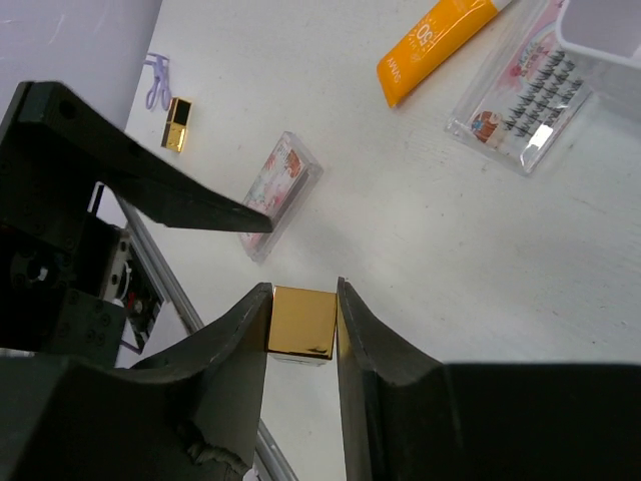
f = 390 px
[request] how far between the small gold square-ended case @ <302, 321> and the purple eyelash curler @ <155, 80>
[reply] About 67.3cm
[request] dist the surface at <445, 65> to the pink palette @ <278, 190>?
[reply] About 17.6cm
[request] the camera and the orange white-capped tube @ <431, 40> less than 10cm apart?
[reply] No
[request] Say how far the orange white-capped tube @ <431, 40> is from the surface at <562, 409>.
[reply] About 28.2cm
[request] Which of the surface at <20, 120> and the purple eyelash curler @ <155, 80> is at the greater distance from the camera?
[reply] The purple eyelash curler @ <155, 80>
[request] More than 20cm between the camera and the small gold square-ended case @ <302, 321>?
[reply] No
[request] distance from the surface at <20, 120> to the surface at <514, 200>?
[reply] About 24.6cm
